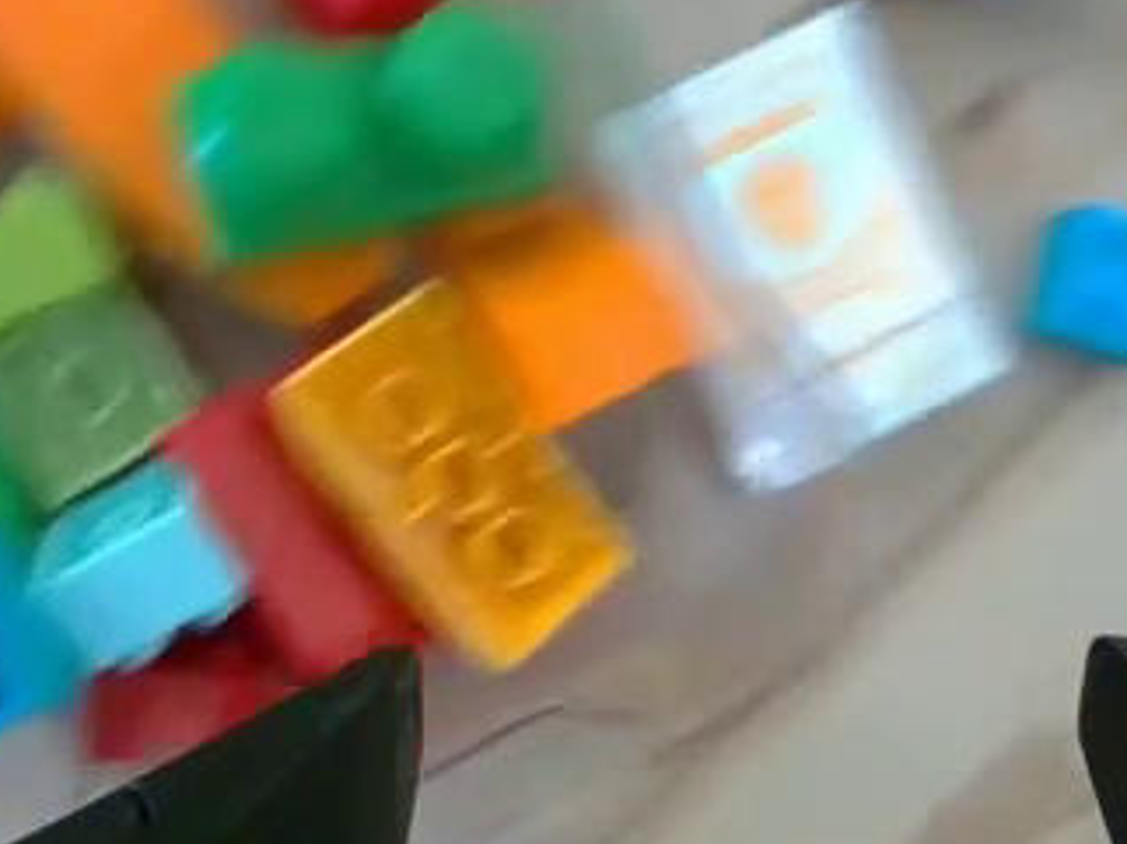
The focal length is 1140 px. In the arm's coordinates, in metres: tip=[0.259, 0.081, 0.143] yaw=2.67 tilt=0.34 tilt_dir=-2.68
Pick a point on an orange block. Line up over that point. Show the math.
Orange block: pixel (565, 288)
Where the gripper would land: (597, 546)
Error right in the image ~ -0.005 m
Error up in the image ~ 0.048 m
Image right, in the arm's axes = (cos(yaw), sin(yaw)) = (cos(2.67), sin(2.67)) = (-0.891, 0.454)
Image up, in the arm's axes = (-sin(yaw), cos(yaw)) = (-0.454, -0.891)
Move = error right * image right + error up * image up = -0.005 * (-0.891, 0.454) + 0.048 * (-0.454, -0.891) = (-0.017, -0.045) m
Goal = tip + move = (0.259, 0.081) + (-0.017, -0.045) = (0.242, 0.036) m
Length of the move = sqrt((-0.017)**2 + (-0.045)**2) = 0.048 m
Lined up already (within 0.02 m)? 0.048 >= 0.02, so no
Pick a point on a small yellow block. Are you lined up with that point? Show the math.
Small yellow block: pixel (481, 516)
Where the gripper would land: (597, 546)
Error right in the image ~ -0.022 m
Error up in the image ~ 0.007 m
Image right, in the arm's axes = (cos(yaw), sin(yaw)) = (cos(2.67), sin(2.67)) = (-0.891, 0.454)
Image up, in the arm's axes = (-sin(yaw), cos(yaw)) = (-0.454, -0.891)
Move = error right * image right + error up * image up = -0.022 * (-0.891, 0.454) + 0.007 * (-0.454, -0.891) = (0.016, -0.016) m
Goal = tip + move = (0.259, 0.081) + (0.016, -0.016) = (0.275, 0.065) m
Length of the move = sqrt(0.016**2 + (-0.016)**2) = 0.023 m
Lined up (within 0.02 m)? 0.023 >= 0.02, so no
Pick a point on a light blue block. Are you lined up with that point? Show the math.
Light blue block: pixel (138, 576)
Where the gripper would land: (597, 546)
Error right in the image ~ -0.081 m
Error up in the image ~ -0.003 m
Image right, in the arm's axes = (cos(yaw), sin(yaw)) = (cos(2.67), sin(2.67)) = (-0.891, 0.454)
Image up, in the arm's axes = (-sin(yaw), cos(yaw)) = (-0.454, -0.891)
Move = error right * image right + error up * image up = -0.081 * (-0.891, 0.454) + (-0.003) * (-0.454, -0.891) = (0.074, -0.034) m
Goal = tip + move = (0.259, 0.081) + (0.074, -0.034) = (0.333, 0.047) m
Length of the move = sqrt(0.074**2 + (-0.034)**2) = 0.081 m
Lined up (within 0.02 m)? 0.081 >= 0.02, so no
